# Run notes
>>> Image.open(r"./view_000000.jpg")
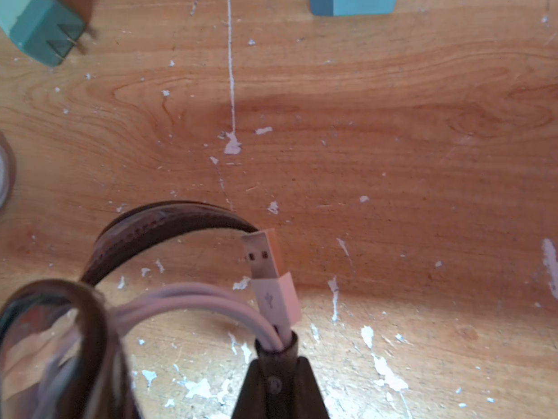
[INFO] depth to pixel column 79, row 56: 8.4 in
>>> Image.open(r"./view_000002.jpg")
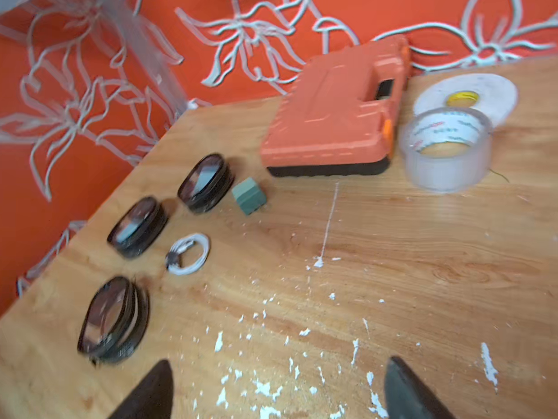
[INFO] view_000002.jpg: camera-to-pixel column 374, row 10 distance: 19.8 in
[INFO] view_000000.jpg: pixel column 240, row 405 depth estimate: 3.0 in
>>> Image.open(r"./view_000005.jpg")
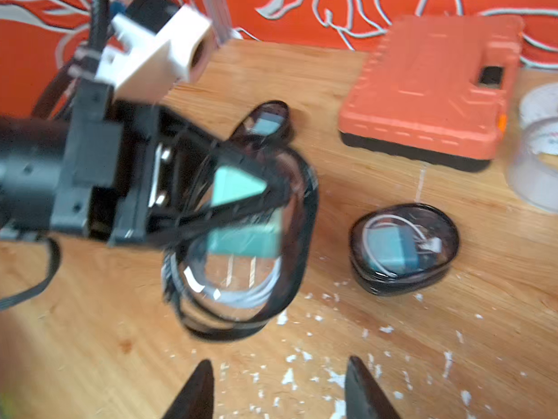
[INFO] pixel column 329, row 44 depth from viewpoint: 25.7 in
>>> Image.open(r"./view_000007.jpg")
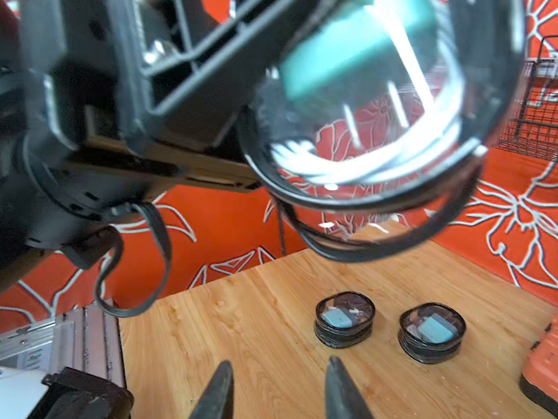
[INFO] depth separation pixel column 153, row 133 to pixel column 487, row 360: 15.2 in
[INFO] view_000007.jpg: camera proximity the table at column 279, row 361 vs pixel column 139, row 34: Pixel column 139, row 34
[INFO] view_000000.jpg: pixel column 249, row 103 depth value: 7.1 in
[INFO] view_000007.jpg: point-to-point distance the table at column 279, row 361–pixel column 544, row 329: 18.1 in
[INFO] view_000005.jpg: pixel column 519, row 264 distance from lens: 11.6 in
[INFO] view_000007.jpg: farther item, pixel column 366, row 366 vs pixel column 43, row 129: Pixel column 366, row 366
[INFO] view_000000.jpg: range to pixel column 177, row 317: 7.2 in
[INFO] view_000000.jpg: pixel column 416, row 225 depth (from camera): 6.1 in
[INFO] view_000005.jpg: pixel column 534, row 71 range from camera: 17.6 in
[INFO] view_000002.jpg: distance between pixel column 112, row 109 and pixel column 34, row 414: 23.7 in
